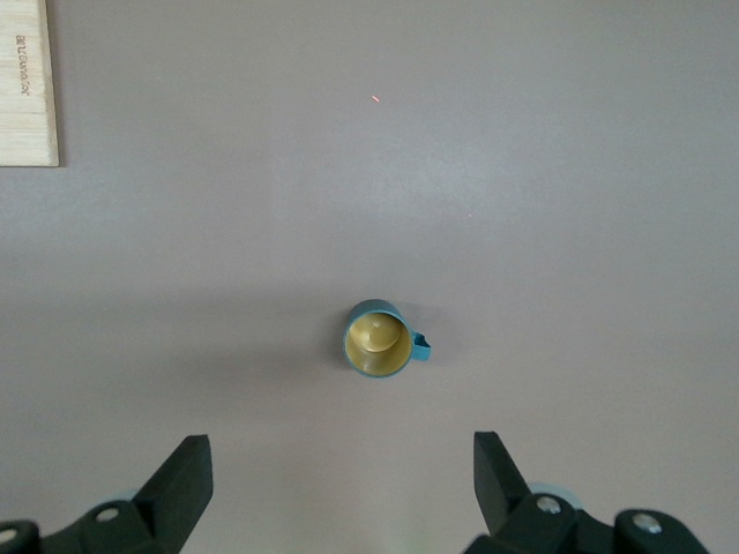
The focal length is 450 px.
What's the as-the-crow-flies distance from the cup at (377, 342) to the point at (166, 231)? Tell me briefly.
I'd say 12.4 inches.
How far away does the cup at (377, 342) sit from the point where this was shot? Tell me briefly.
23.5 inches from the camera.
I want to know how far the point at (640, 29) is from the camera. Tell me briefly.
22.3 inches or so.
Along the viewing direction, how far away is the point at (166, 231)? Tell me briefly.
Roughly 23.3 inches from the viewpoint.
